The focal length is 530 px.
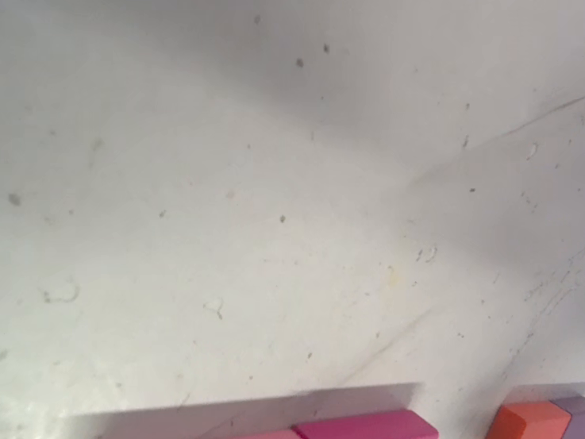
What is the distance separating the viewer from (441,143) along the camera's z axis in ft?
0.507

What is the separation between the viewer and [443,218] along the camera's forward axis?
16.7cm

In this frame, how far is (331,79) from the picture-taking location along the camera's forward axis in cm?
12.3

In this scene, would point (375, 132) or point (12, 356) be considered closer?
point (12, 356)

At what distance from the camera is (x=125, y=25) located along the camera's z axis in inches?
3.62

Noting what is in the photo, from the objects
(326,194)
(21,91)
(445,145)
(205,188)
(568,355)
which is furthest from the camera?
(568,355)

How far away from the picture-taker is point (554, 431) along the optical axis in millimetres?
266

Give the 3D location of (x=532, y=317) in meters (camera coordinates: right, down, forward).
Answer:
(0.108, 0.042, 0.238)

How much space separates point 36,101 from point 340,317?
9.5cm

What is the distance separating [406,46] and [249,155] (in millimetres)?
49

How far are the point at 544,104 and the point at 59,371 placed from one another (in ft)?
0.541

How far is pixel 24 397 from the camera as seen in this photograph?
10.0 cm

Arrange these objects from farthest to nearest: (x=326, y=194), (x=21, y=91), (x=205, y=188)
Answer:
(x=326, y=194) > (x=205, y=188) > (x=21, y=91)

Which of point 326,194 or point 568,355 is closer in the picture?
point 326,194

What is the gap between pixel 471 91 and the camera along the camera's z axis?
0.156 meters

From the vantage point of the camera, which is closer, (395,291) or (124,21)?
(124,21)

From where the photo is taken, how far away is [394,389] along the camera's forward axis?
0.596ft

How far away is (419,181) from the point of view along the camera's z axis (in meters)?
0.154

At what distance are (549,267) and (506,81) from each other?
98 millimetres

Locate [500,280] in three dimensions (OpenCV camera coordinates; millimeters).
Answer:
(80, 23, 205)

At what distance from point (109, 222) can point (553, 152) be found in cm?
16.4

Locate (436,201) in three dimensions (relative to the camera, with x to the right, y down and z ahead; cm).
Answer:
(4.3, -0.4, 16.2)

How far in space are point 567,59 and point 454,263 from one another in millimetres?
74
